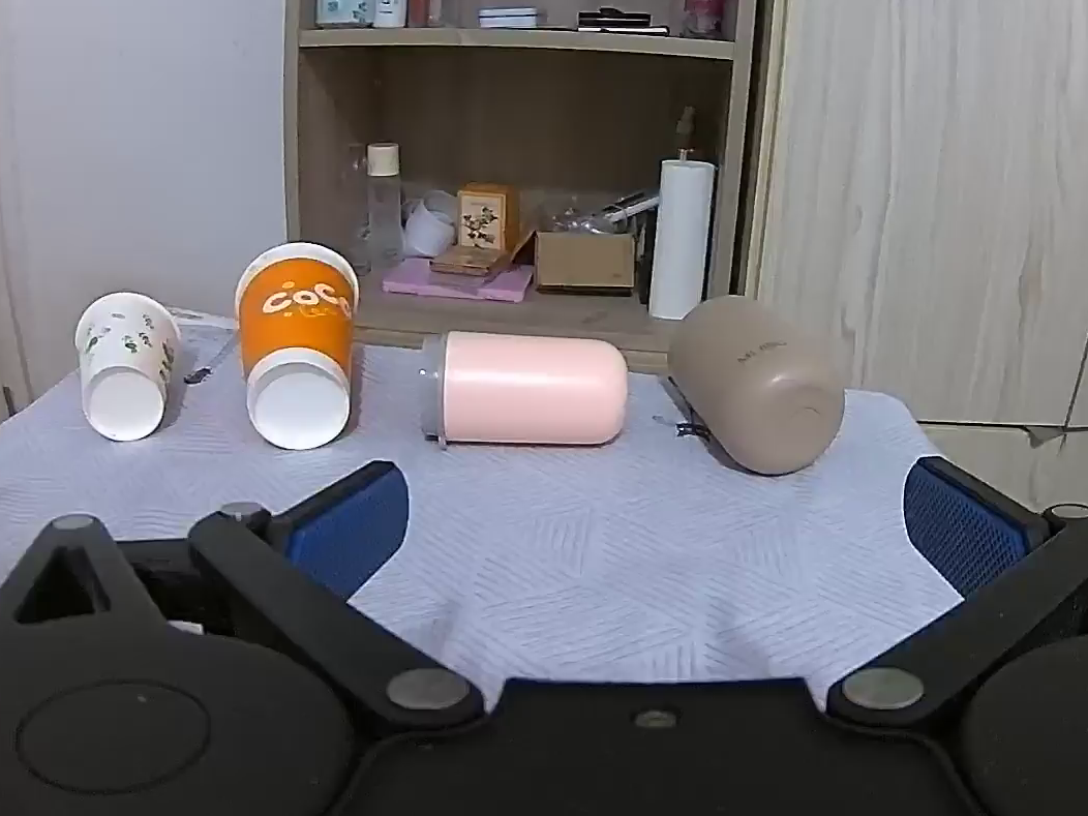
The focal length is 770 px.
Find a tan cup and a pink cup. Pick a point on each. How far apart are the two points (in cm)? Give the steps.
Tan cup: at (754, 383), depth ≈ 41.0 cm
Pink cup: at (529, 388), depth ≈ 41.8 cm
Difference across the image ≈ 12.2 cm
Depth difference = 41.8 - 41.0 = 0.8 cm
Total distance = √(difference across the image² + depth difference²) = √(12.2² + 0.8²) = 12.2 cm
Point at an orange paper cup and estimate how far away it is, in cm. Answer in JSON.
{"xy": [298, 344], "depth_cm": 40.2}
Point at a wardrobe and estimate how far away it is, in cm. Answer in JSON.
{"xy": [1075, 157], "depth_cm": 69.7}
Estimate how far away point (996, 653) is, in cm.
6.0
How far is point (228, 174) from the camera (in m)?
1.153
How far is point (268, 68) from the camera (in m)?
1.098
